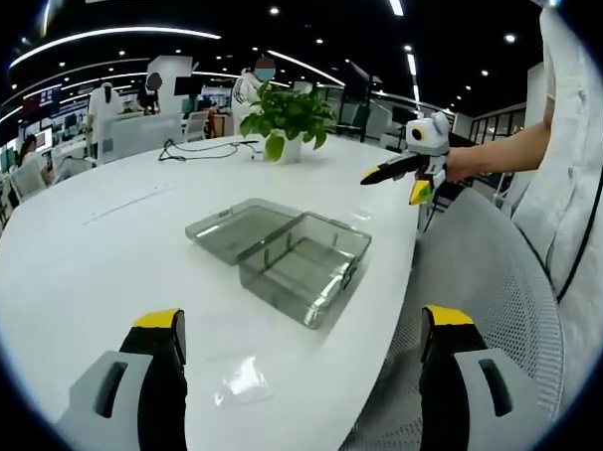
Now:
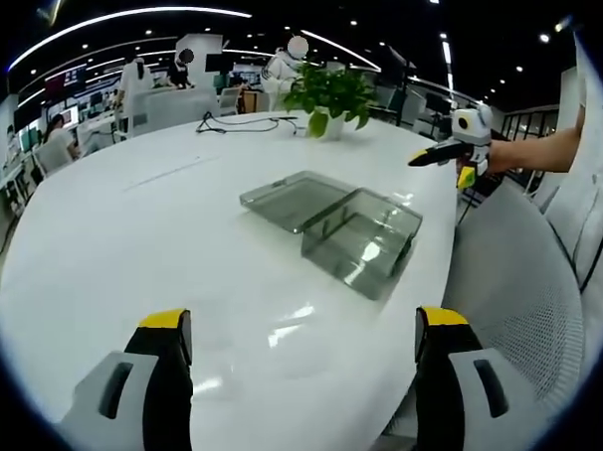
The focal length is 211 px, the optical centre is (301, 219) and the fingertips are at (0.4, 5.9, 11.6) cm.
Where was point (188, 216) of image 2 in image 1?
[141, 248]
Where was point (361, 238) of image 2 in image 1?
[307, 264]
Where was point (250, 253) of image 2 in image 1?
[193, 285]
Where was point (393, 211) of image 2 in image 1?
[341, 233]
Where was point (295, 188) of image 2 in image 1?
[243, 216]
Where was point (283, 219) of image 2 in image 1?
[222, 250]
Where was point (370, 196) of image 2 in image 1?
[317, 219]
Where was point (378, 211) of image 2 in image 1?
[326, 234]
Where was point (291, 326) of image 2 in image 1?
[233, 358]
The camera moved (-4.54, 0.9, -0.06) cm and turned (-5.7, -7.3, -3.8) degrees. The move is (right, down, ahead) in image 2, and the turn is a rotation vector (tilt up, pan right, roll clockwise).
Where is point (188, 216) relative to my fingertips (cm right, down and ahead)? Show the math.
Same point in image 1: (141, 248)
Lens distortion: too large to triangulate
Estimated depth ≈ 30.0 cm
Right of the camera ≈ -17.9 cm
Down from the camera ≈ -0.6 cm
Offset = (right, down, depth) − fingertips = (-17.9, -0.6, 30.0) − (0.4, 5.9, 11.6) = (-18.3, -6.5, 18.4) cm
Between the fingers? no
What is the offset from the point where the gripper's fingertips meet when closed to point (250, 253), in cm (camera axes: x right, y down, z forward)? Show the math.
Same point in image 1: (193, 285)
Lens distortion: too large to triangulate
Estimated depth ≈ 25.5 cm
Right of the camera ≈ -6.4 cm
Down from the camera ≈ 4.3 cm
Offset = (right, down, depth) − fingertips = (-6.4, 4.3, 25.5) − (0.4, 5.9, 11.6) = (-6.8, -1.6, 13.9) cm
Between the fingers? no
